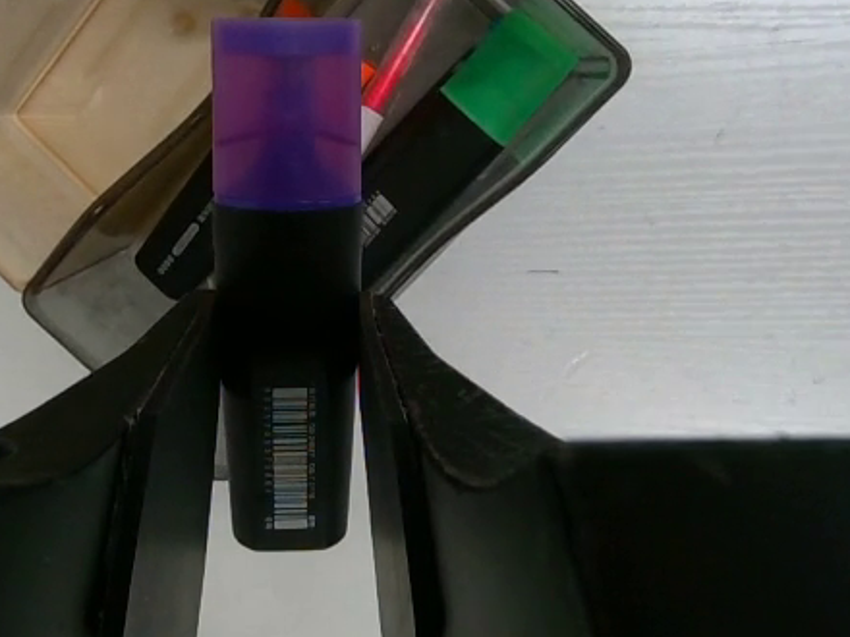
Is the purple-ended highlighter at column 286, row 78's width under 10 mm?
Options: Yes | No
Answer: No
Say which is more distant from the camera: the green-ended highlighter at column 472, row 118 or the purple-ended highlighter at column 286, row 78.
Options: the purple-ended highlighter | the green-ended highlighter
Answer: the green-ended highlighter
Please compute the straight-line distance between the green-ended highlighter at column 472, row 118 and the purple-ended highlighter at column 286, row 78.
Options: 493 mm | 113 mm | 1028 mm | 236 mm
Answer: 113 mm
